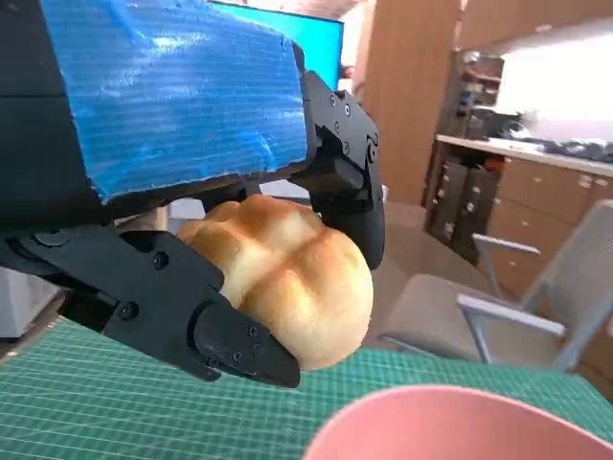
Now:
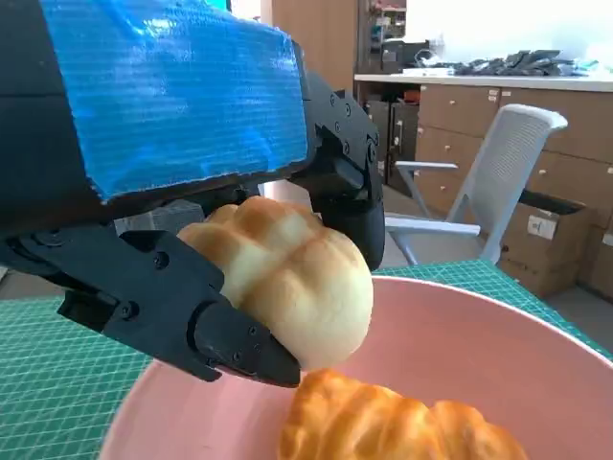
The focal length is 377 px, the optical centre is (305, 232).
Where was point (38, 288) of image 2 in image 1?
hidden
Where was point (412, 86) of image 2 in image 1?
[495, 156]
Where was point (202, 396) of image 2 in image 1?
out of view
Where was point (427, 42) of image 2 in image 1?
[518, 115]
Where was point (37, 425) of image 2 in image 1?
[155, 454]
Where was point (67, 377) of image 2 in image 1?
[177, 410]
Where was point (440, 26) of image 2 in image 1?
[536, 102]
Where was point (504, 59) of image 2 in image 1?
[603, 146]
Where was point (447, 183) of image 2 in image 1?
[521, 261]
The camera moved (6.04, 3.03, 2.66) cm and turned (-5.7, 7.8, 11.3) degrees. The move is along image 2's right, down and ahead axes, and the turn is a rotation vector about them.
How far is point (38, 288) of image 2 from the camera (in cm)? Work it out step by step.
Match in image 1: hidden, so can't triangulate
Estimated depth ≈ 179.7 cm
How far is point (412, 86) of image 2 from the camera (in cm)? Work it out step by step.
Match in image 1: (495, 156)
Lens distortion: small
With the camera's turn undone = (495, 156) rotated by (5.7, -7.8, -11.3) degrees = (418, 91)
Disparity in x = 418 - 412 = 6 px, too small to triangulate
Estimated depth ≈ 281.6 cm
